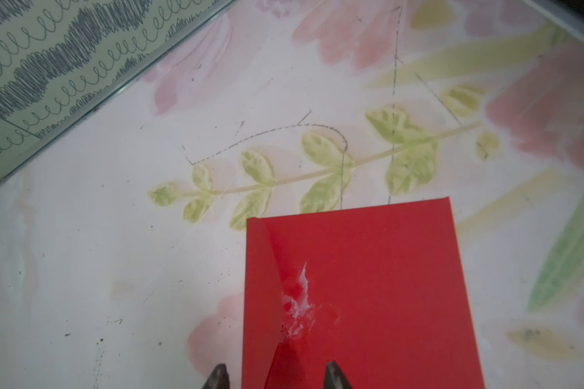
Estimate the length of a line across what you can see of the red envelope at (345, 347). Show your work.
True span ≈ 11.0 cm
Edges: (242, 358), (474, 334)
Span in pixels = sqrt((474 - 242)^2 + (358 - 334)^2) = 233 px
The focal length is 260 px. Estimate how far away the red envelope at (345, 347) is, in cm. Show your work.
Distance from the camera = focal length * true span / span in pixels = 260 * 11.0 / 233 = 12.3 cm
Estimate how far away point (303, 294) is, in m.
0.142
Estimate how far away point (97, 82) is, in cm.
30.2
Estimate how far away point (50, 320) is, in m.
0.189
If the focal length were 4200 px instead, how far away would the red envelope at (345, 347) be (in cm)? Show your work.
Distance from the camera = focal length * true span / span in pixels = 4200 * 11.0 / 233 = 198.3 cm
